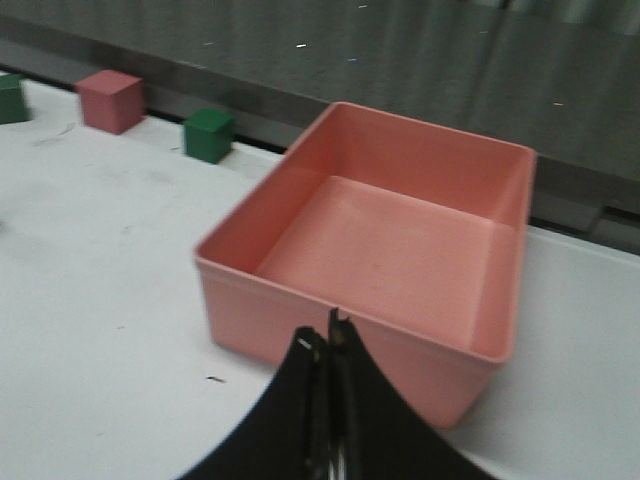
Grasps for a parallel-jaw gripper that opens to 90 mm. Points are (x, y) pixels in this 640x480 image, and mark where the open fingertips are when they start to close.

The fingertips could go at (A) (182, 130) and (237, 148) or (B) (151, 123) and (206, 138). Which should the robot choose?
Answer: A

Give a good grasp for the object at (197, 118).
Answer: [[180, 135], [230, 151]]

